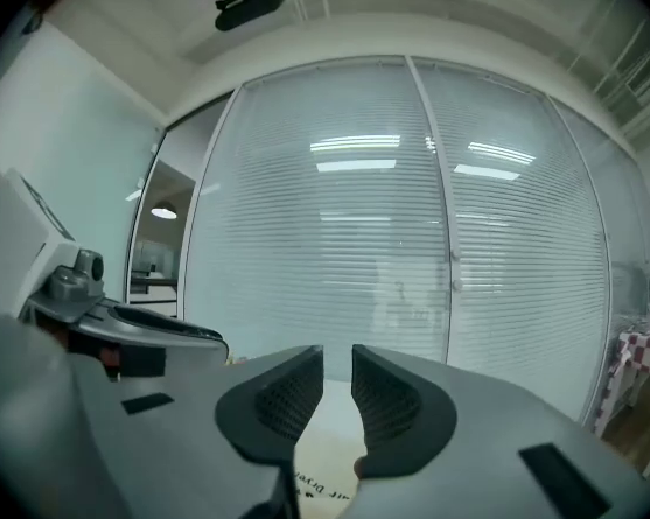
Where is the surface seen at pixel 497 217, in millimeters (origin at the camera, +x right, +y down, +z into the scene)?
(608, -151, 450)

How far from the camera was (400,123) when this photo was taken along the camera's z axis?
1.930 ft

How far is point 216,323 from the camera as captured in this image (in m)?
0.642

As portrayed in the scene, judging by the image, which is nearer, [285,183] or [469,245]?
[469,245]

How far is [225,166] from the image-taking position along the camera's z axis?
30.25 inches

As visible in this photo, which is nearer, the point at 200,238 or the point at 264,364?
the point at 264,364

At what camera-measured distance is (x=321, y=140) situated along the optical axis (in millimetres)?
662

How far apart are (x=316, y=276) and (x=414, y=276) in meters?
0.318

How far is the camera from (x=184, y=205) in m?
2.630

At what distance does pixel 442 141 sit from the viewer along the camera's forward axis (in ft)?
1.736

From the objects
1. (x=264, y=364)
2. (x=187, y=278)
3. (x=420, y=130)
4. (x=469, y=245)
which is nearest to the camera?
(x=264, y=364)

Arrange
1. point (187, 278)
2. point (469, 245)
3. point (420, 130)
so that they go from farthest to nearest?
1. point (187, 278)
2. point (420, 130)
3. point (469, 245)

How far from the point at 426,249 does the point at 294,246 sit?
1.462 ft

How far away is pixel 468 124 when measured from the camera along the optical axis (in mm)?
510

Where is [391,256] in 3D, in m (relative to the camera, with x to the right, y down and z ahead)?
(0.212, -0.011, 0.536)

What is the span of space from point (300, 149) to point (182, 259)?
29.23 inches

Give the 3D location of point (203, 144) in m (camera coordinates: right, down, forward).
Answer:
(-1.573, -1.466, 1.779)

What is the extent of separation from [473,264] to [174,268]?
11.877ft

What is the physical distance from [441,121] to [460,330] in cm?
82.6

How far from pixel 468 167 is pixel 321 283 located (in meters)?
0.701

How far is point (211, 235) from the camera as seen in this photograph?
2.349 ft

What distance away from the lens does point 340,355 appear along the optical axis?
52.3 centimetres
